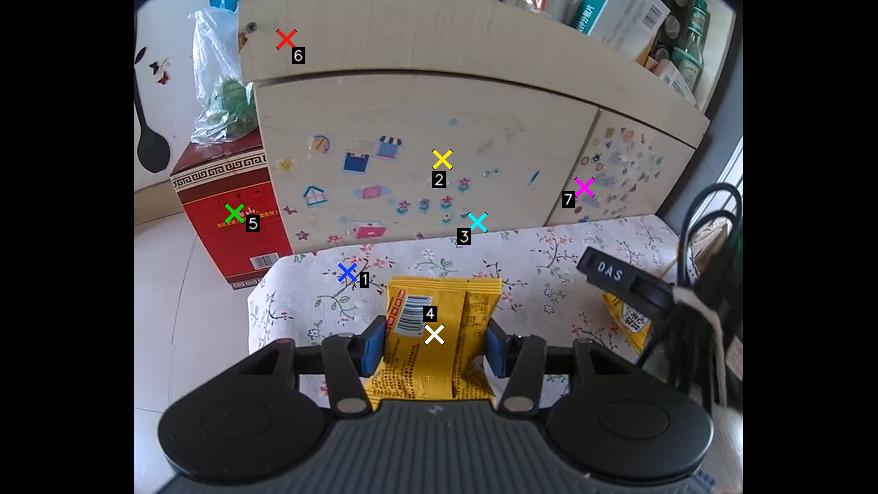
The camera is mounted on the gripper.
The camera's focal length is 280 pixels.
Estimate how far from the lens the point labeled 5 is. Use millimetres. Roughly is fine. approximately 359 millimetres
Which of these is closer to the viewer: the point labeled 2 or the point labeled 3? the point labeled 2
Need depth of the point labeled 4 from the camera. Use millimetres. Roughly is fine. approximately 130 millimetres
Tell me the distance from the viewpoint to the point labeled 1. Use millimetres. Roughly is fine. approximately 224 millimetres
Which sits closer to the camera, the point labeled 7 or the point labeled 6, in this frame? the point labeled 6
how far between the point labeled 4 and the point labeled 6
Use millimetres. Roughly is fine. approximately 181 millimetres
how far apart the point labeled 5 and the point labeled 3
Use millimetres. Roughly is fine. approximately 369 millimetres
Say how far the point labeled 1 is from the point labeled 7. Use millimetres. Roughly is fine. approximately 256 millimetres
